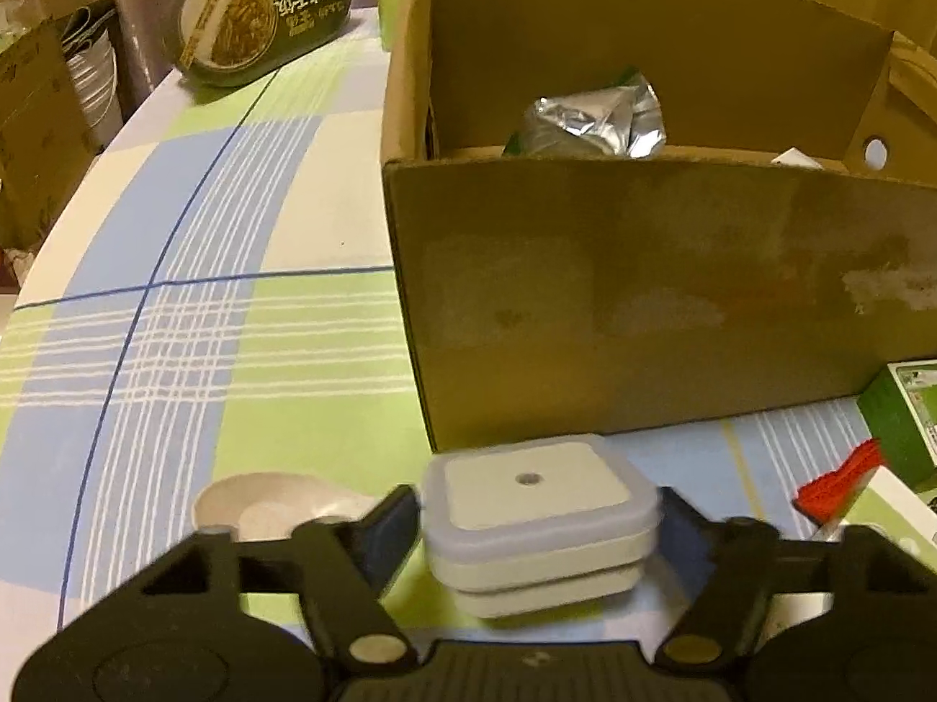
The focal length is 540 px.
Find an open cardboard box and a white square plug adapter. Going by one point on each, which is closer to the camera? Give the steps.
Open cardboard box: pixel (691, 282), depth: about 14.0 cm
White square plug adapter: pixel (536, 520), depth: about 12.0 cm
Compare the depths: 12.0 < 14.0
Closer: white square plug adapter
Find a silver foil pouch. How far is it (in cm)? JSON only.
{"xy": [597, 122], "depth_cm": 24.0}
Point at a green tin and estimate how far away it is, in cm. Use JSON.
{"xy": [258, 7], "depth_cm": 35.2}
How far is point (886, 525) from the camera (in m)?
0.145
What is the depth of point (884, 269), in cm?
14.8
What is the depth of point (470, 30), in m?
0.253
